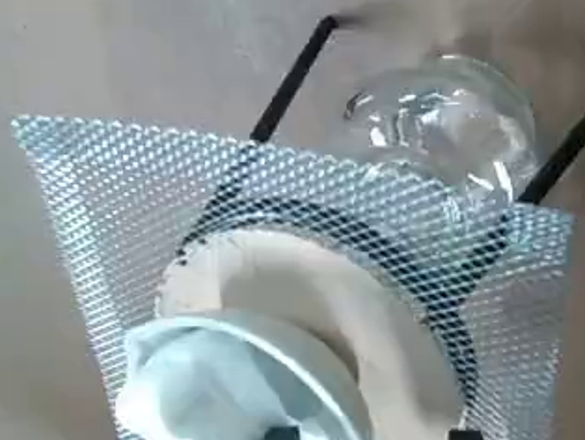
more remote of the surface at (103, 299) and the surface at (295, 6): the surface at (295, 6)
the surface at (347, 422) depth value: 14.8 centimetres
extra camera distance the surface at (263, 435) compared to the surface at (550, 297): 2.1 centimetres
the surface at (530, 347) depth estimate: 14.1 centimetres
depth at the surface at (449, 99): 23.4 centimetres
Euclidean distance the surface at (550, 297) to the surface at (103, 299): 11.8 centimetres
